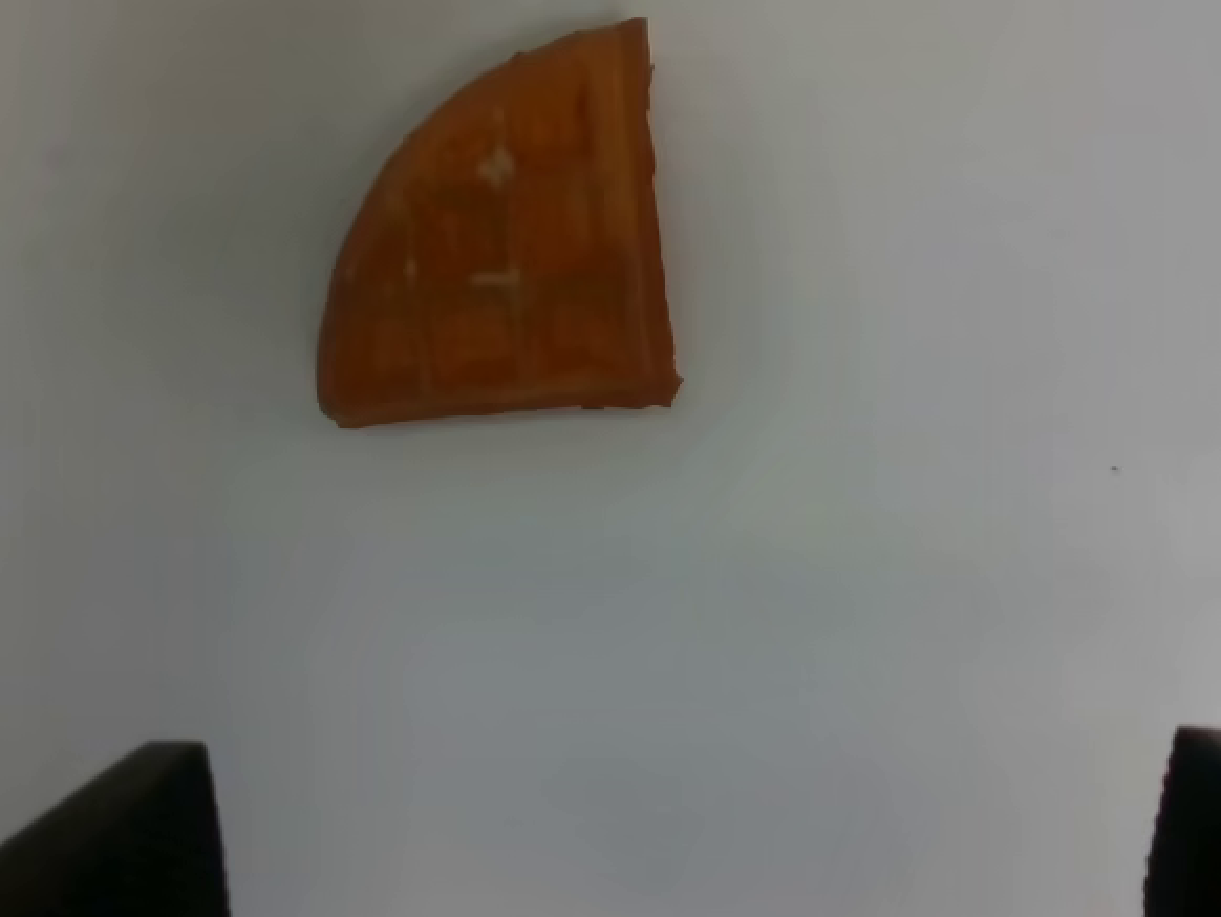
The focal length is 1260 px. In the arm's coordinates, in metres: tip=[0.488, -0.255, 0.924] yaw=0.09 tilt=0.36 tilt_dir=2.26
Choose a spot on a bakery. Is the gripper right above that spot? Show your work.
Bakery: at (502, 242)
Going straight down, the gripper lands at: (851, 560)
Offset right in the image ≈ -0.076 m
Offset up in the image ≈ 0.075 m
Image right, in the arm's axes = (cos(yaw), sin(yaw)) = (cos(0.09), sin(0.09)) = (0.996, 0.090)
Image up, in the arm's axes = (-sin(yaw), cos(yaw)) = (-0.090, 0.996)
Move = offset right · image right + offset up · image up = -0.076 · (0.996, 0.090) + 0.075 · (-0.090, 0.996) = (-0.082, 0.068) m
Target = tip + move = (0.488, -0.255) + (-0.082, 0.068) = (0.406, -0.187) m
Length of the move = √((-0.082)² + 0.068²) = 0.107 m
Lined up (within 0.02 m)? 0.107 ≥ 0.02, so no
